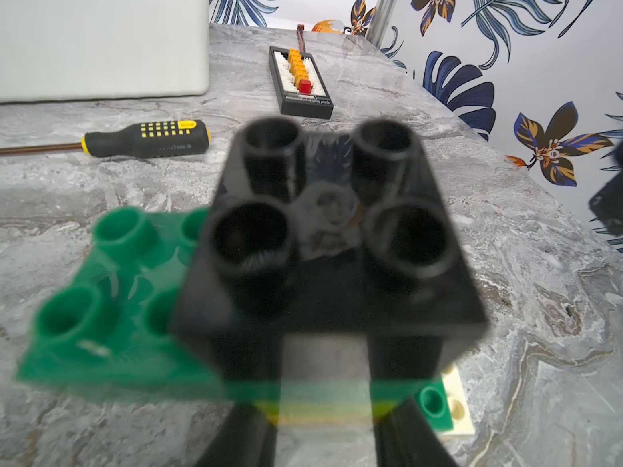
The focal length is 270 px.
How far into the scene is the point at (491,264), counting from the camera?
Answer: 26.3 centimetres or so.
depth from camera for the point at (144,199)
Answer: Depth: 21.8 centimetres.
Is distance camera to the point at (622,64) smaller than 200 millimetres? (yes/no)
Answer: No.
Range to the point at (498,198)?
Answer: The point at (498,198) sits about 33.5 centimetres away.
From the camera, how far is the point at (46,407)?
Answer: Roughly 14.2 centimetres.
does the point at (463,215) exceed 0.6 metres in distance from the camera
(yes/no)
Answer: No.
